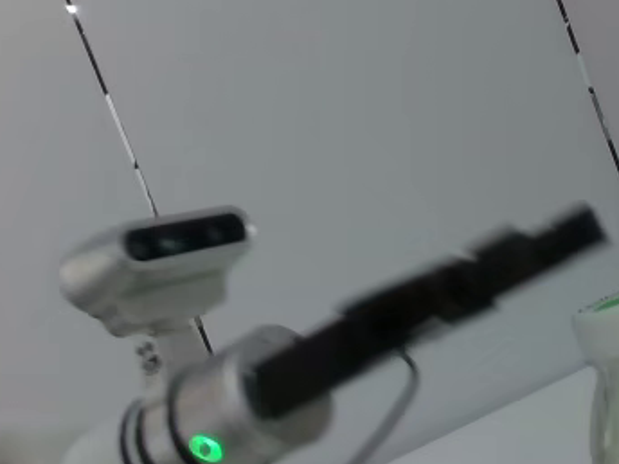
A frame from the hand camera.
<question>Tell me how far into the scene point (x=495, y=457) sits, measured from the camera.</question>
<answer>The camera is 86.2 cm from point (x=495, y=457).</answer>
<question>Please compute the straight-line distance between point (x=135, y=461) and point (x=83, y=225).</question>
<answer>Just about 42.9 cm.</answer>
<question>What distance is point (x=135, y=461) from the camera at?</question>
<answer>Close to 52.8 cm.</answer>
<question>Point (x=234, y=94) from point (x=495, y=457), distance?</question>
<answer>It's about 37.6 cm.</answer>
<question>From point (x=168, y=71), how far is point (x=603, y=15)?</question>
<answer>That's roughly 37.5 cm.</answer>
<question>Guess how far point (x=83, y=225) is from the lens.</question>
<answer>92.9 cm from the camera.</answer>
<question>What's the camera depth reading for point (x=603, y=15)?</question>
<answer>The depth is 91.6 cm.</answer>
